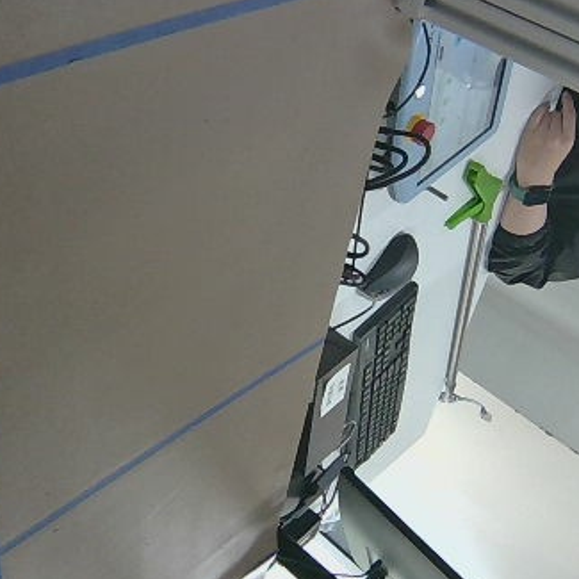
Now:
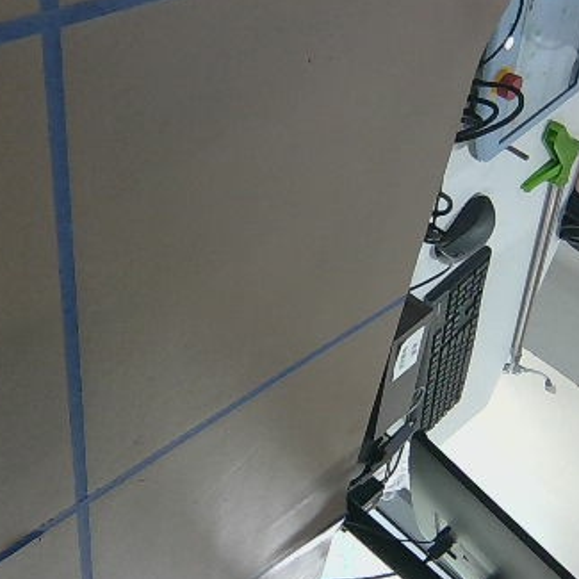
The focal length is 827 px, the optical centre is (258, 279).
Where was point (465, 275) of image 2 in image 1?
[393, 310]
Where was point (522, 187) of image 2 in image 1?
[446, 225]
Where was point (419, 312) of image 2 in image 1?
[343, 351]
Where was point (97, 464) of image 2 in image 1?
[6, 517]
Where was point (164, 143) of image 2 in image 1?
[58, 206]
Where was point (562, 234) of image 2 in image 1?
[490, 267]
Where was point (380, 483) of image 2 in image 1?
[317, 515]
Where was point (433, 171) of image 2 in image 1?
[344, 219]
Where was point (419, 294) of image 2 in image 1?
[346, 331]
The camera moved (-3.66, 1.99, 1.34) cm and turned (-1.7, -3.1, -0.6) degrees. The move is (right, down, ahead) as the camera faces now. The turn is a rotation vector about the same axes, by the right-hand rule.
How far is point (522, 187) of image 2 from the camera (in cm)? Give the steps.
Same point in image 1: (446, 225)
Lens distortion: small
Corrected for the turn = (446, 225) rotated by (1.7, 3.1, 0.6) degrees = (495, 202)
Disparity in x = 495 − 522 = -27 px
Pixels from centre = 495 − 258 = 237 px
Depth = (focal length × move right − pixels from centre × move ahead) ÷ disparity = (827 × (-3.66) − 237 × 1.34) ÷ (-27) = (-3026.82 − 317.58) ÷ (-27) = -3344.4 ÷ (-27) = 123.9 cm
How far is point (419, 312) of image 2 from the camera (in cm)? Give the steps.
Same point in image 1: (343, 351)
Lens distortion: small
Corrected for the turn = (343, 351) rotated by (1.7, 3.1, 0.6) degrees = (388, 328)
Disparity in x = 388 − 419 = -31 px
Pixels from centre = 388 − 258 = 130 px
Depth = (focal length × move right − pixels from centre × move ahead) ÷ disparity = (827 × (-3.66) − 130 × 1.34) ÷ (-31) = (-3026.82 − 174.2) ÷ (-31) = -3201.02 ÷ (-31) = 103.3 cm
